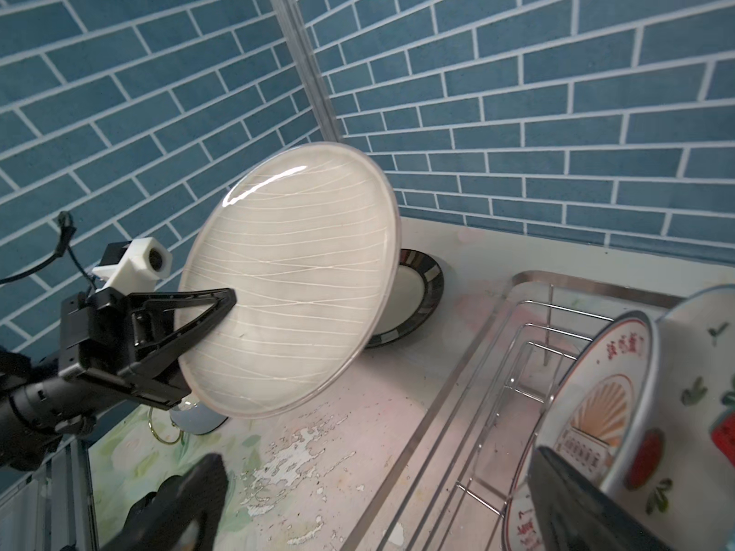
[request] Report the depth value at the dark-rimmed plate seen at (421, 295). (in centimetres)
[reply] 49.8 centimetres
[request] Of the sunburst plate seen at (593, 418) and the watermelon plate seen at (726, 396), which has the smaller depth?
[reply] the watermelon plate
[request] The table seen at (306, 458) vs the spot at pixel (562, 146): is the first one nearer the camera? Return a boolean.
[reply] true
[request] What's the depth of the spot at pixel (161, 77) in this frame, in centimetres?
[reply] 53.2 centimetres
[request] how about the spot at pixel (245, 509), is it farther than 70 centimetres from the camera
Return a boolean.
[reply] false
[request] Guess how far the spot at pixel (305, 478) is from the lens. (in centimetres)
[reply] 35.5 centimetres
